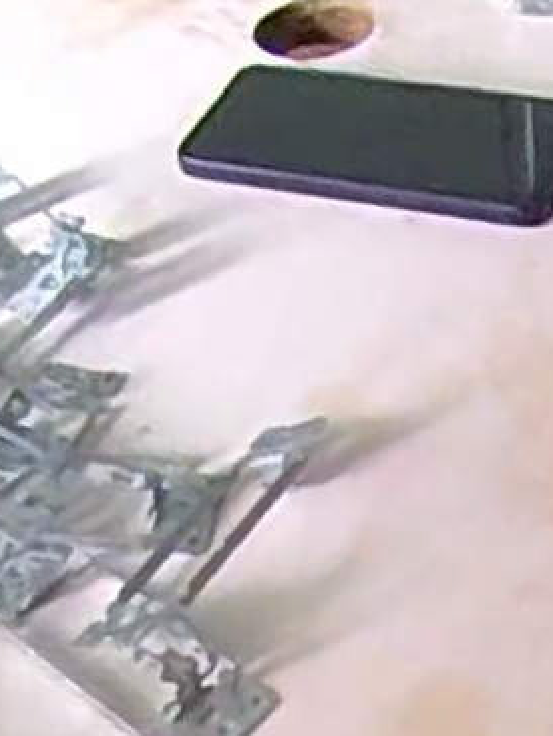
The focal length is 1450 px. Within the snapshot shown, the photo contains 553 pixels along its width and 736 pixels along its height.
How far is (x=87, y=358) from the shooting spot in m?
0.547

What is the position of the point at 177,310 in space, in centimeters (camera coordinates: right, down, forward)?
(-3.7, -2.2, 55.6)

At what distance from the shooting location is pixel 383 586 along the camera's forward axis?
0.444 meters

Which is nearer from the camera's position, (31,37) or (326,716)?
(326,716)

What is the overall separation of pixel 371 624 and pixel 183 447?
0.103 metres

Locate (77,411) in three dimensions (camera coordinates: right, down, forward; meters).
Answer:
(-0.070, 0.015, 0.525)

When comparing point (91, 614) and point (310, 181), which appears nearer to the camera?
point (91, 614)

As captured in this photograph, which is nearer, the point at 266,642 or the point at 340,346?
the point at 266,642

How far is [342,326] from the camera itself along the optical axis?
52.3cm

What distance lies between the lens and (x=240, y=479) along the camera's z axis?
484mm

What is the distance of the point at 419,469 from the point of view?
1.552 ft

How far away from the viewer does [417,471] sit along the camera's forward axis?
473 mm

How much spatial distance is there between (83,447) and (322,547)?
0.105m

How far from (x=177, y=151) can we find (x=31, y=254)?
0.076 m

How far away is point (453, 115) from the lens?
0.588m

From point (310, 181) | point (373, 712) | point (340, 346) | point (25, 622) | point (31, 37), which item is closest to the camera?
point (373, 712)

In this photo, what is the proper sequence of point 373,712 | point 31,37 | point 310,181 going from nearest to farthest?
1. point 373,712
2. point 310,181
3. point 31,37

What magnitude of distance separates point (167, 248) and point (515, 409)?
0.171 m

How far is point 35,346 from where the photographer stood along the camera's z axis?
0.555 metres

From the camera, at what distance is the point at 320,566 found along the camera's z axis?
453 mm

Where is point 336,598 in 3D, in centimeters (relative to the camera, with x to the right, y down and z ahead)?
(1.9, 7.0, 44.3)

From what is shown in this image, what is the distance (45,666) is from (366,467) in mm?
119

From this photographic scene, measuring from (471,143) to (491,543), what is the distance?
0.624 ft
